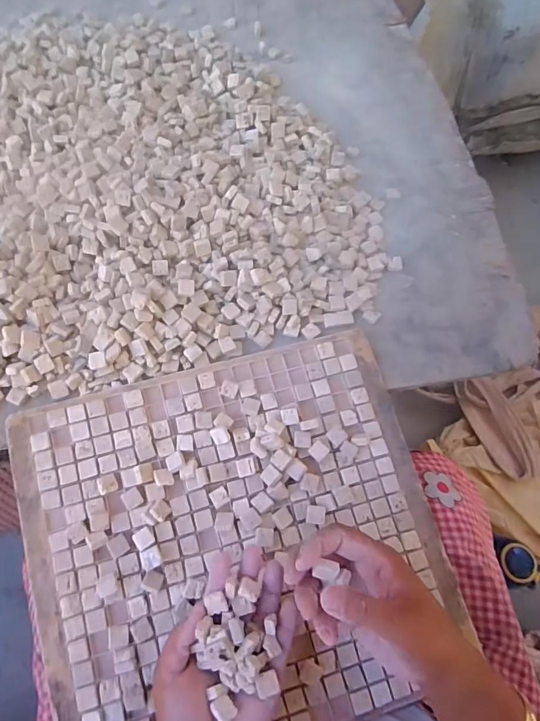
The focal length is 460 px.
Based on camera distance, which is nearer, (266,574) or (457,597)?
(266,574)

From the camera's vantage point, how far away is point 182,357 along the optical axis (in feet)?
1.468

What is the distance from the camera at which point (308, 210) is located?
0.501 meters

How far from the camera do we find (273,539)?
387 millimetres

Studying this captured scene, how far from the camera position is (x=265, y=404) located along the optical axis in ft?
1.413

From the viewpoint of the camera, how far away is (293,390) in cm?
44.2

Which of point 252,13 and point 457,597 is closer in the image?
point 457,597

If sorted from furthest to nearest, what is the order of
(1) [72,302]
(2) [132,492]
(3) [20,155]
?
1. (3) [20,155]
2. (1) [72,302]
3. (2) [132,492]

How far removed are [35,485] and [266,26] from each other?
681 mm

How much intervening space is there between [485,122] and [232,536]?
1.118m

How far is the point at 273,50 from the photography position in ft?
2.111

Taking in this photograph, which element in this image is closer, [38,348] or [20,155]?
[38,348]

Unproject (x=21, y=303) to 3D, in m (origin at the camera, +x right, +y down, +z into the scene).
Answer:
(-0.236, -0.053, 0.428)

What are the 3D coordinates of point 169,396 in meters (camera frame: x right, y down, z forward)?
(-0.096, 0.035, 0.432)

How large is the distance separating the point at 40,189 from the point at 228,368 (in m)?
0.270

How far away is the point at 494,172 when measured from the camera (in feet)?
4.419

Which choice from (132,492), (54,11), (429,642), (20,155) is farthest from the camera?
(54,11)

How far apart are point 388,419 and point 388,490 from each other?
67mm

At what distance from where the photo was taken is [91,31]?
58.4cm

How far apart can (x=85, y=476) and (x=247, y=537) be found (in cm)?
15.3

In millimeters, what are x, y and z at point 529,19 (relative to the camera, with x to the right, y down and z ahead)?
(485, -638, 921)

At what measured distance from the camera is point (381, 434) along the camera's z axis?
0.434 metres

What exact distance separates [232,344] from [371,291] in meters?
0.159
